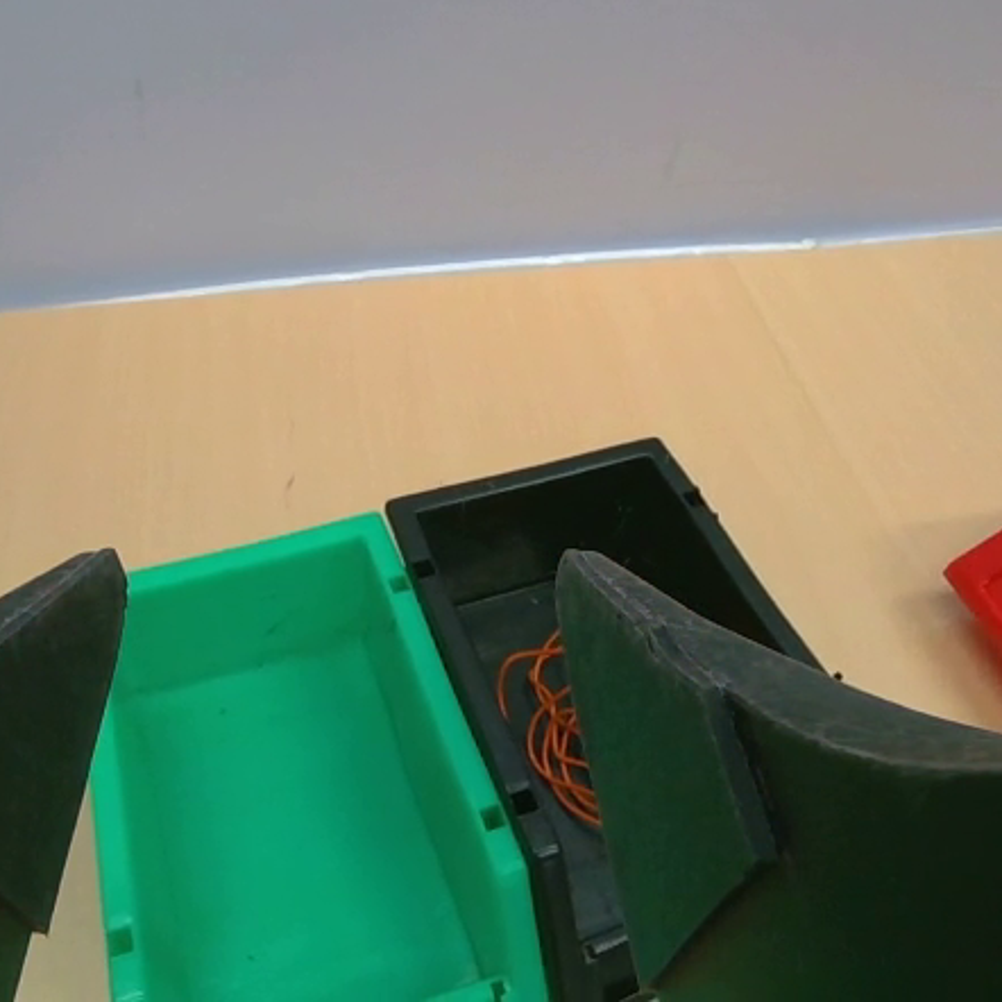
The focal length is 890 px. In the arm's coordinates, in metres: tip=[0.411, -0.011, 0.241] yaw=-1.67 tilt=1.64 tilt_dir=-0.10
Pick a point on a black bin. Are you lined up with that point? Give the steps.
Black bin: pixel (549, 513)
Where the gripper would land if lowered straight down: (380, 947)
Gap right in the picture ≈ 0.072 m
Gap up in the picture ≈ 0.144 m
Picture right, in the arm's axes = (cos(yaw), sin(yaw)) = (cos(-1.67), sin(-1.67)) = (-0.099, -0.995)
Picture up, in the arm's axes = (-sin(yaw), cos(yaw)) = (0.995, -0.099)
Move = gap right · picture right + gap up · picture up = 0.072 · (-0.099, -0.995) + 0.144 · (0.995, -0.099) = (0.136, -0.086) m
Target = tip + move = (0.411, -0.011) + (0.136, -0.086) = (0.547, -0.097) m
Length of the move = √(0.136² + (-0.086)²) = 0.161 m
Lined up (within 0.02 m)? 0.161 ≥ 0.02, so no
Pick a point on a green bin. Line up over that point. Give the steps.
Green bin: pixel (275, 778)
Where the gripper would land if lowered straight down: (380, 947)
Gap right in the picture ≈ -0.041 m
Gap up in the picture ≈ 0.062 m
Picture right, in the arm's axes = (cos(yaw), sin(yaw)) = (cos(-1.67), sin(-1.67)) = (-0.099, -0.995)
Picture up, in the arm's axes = (-sin(yaw), cos(yaw)) = (0.995, -0.099)
Move = gap right · picture right + gap up · picture up = -0.041 · (-0.099, -0.995) + 0.062 · (0.995, -0.099) = (0.066, 0.035) m
Target = tip + move = (0.411, -0.011) + (0.066, 0.035) = (0.477, 0.024) m
Length of the move = √(0.066² + 0.035²) = 0.075 m
Lined up already (within 0.02 m)? 0.075 ≥ 0.02, so no
